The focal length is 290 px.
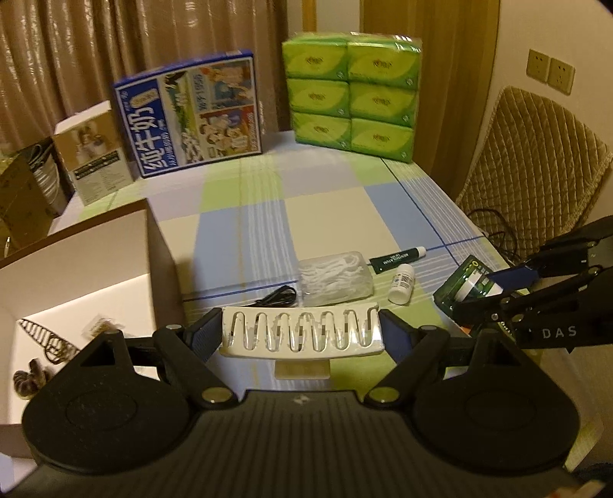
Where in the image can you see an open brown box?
(153, 245)

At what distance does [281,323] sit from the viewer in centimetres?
13.9

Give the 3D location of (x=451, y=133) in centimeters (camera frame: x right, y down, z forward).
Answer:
(50.9, -37.2, 82.4)

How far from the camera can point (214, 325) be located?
0.412 feet

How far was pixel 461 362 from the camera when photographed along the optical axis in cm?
8.2

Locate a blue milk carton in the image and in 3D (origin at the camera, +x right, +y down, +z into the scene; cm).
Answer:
(192, 119), at (-22.2, -25.0, 50.7)

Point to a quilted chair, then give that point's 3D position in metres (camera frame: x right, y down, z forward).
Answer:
(536, 172), at (0.669, -0.199, 0.588)

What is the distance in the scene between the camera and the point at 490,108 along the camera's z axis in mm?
742

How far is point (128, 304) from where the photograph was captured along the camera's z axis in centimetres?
33.1

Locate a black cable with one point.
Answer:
[278, 298]

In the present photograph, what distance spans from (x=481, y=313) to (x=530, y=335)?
5.5 centimetres

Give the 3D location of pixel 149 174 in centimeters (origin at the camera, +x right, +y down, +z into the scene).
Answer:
(-34.2, -15.3, 56.2)

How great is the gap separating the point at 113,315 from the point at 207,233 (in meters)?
0.194

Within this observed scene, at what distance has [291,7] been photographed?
95.6cm

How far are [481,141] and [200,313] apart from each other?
3.309 feet

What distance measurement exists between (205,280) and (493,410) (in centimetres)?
36.4

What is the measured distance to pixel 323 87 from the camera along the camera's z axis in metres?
0.512

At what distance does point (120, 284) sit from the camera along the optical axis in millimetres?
354

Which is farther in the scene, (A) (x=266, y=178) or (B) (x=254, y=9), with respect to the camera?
(B) (x=254, y=9)

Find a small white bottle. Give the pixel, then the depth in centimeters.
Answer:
(401, 284), 32.1 centimeters

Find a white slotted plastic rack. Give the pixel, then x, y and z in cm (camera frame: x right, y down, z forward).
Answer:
(303, 333), at (0.1, 4.5, 13.6)

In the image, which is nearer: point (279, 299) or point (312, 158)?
point (279, 299)

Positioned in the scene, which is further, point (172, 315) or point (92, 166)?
point (92, 166)
